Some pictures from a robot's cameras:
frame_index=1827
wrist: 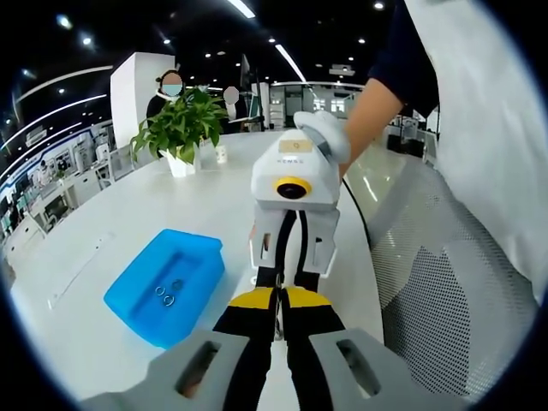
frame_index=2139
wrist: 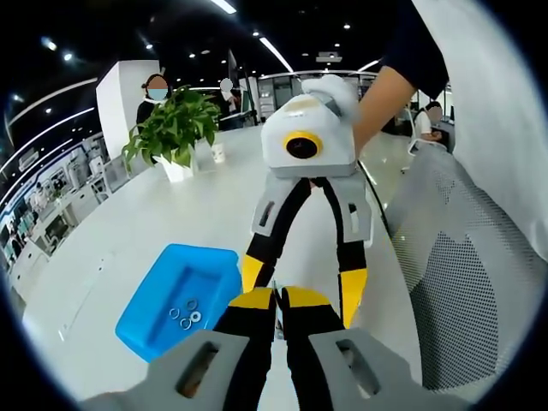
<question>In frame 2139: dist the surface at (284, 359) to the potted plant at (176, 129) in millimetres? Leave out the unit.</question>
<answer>555</answer>
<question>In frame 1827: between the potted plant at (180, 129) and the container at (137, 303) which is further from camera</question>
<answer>potted plant</answer>
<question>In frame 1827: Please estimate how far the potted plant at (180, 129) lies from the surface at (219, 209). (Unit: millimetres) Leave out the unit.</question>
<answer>293</answer>
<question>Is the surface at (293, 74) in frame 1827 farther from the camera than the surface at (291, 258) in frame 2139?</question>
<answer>Yes</answer>
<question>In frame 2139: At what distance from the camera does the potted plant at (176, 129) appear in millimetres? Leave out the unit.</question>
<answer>419</answer>
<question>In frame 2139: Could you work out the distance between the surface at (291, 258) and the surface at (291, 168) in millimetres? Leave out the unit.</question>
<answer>153</answer>
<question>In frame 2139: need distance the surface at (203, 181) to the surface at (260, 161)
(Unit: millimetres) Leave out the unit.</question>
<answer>221</answer>
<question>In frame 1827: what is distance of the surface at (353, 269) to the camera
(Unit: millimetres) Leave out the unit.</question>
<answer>242</answer>
